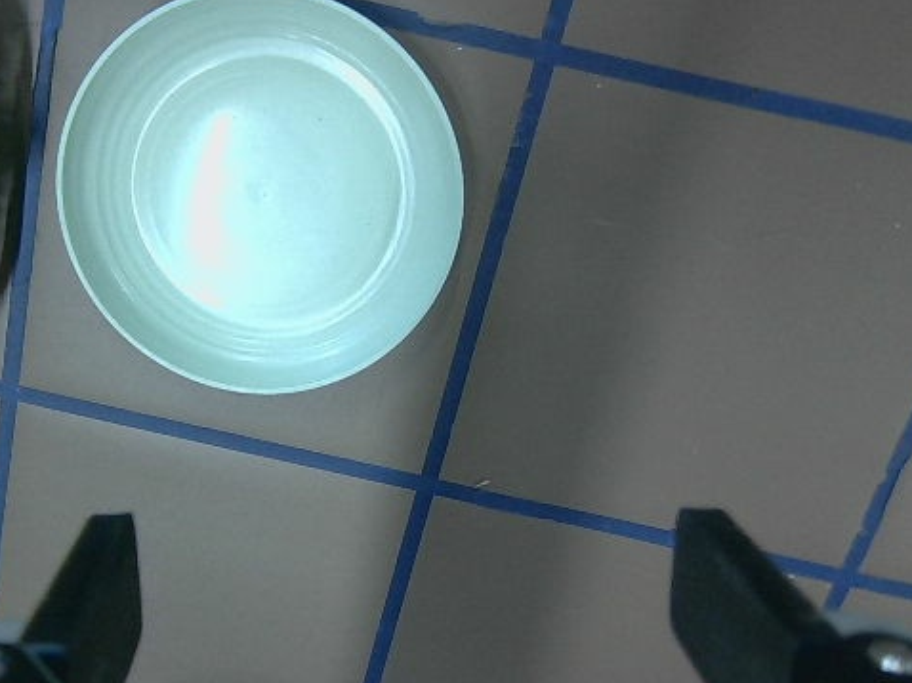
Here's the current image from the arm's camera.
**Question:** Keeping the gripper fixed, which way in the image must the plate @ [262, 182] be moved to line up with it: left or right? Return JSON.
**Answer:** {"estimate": "right"}

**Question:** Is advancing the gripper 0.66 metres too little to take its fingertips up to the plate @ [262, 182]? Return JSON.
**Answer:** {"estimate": false}

